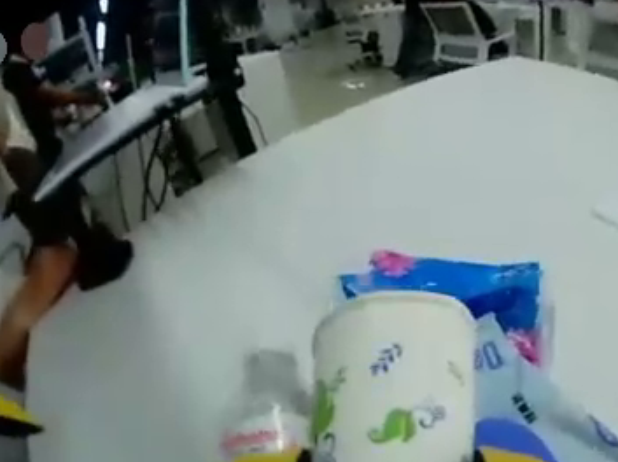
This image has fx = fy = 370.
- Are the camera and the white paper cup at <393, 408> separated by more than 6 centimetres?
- yes
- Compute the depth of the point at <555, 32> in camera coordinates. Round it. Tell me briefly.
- Maybe 268 centimetres.
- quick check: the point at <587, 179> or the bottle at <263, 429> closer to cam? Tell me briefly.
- Should be the bottle at <263, 429>.
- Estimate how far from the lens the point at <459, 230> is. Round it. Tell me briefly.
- 30 centimetres, roughly.
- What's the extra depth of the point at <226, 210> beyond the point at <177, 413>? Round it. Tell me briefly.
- 22 centimetres behind.
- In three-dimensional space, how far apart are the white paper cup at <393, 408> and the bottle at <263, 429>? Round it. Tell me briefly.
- About 8 centimetres, straight-line.
